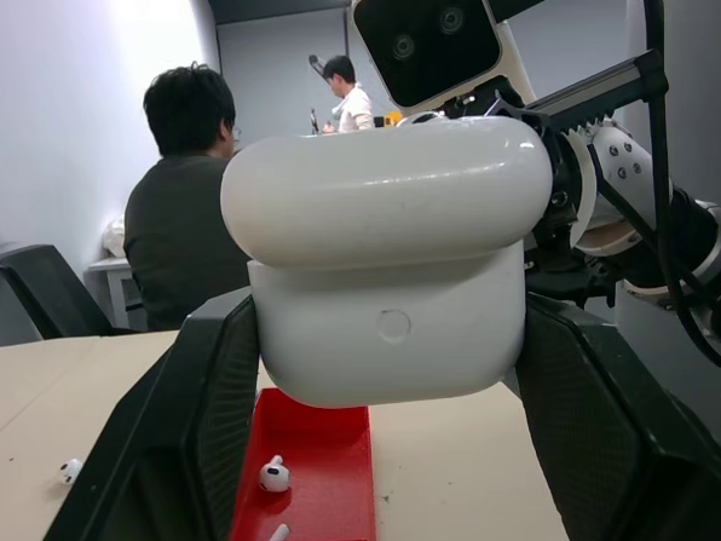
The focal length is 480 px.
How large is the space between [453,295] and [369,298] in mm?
15

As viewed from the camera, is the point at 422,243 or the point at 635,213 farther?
the point at 635,213

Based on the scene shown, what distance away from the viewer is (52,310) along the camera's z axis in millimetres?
1026

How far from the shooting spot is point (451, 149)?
0.253 feet

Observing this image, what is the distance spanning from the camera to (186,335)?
0.246ft

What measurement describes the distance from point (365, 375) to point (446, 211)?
0.112 ft

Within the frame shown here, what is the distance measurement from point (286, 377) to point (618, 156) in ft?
0.671

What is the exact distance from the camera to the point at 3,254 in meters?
1.003

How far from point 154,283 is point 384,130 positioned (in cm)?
102.9

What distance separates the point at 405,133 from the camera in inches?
3.14

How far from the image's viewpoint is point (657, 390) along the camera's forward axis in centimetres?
6.3

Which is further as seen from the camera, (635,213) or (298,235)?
(635,213)

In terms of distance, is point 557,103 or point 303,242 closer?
point 303,242

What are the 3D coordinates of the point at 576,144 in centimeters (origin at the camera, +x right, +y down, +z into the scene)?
(7.7, -4.5, 17.1)

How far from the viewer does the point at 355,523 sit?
0.277 meters

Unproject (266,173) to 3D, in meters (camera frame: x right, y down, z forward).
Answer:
(-0.015, -0.016, 0.077)

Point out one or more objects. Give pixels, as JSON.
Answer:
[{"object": "low red tray", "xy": [315, 465]}]

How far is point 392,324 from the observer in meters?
0.087
